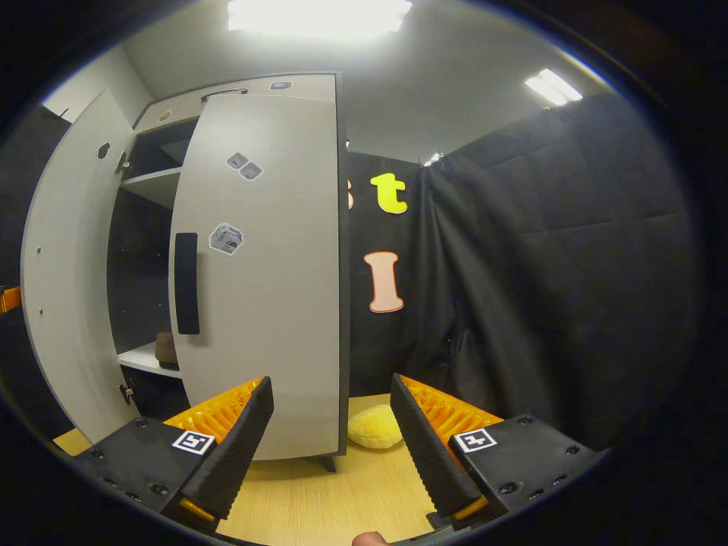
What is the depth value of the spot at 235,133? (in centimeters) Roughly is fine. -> Looks like 28 cm.
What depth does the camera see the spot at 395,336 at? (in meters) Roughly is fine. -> Somewhere near 1.19 m.
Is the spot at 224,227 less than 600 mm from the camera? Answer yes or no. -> Yes
